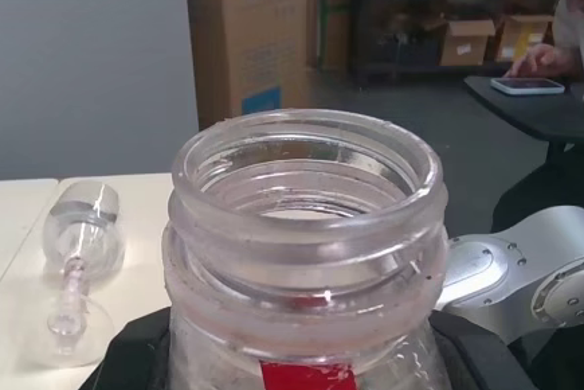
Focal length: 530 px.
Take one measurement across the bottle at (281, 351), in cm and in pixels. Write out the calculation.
Real span ≈ 3.8 cm
Opposite edges: (171, 351), (436, 351)
Span in pixels = 436 - 171 = 265 px
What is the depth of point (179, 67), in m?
0.70
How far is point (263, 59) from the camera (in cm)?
109.2
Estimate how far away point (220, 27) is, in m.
0.96
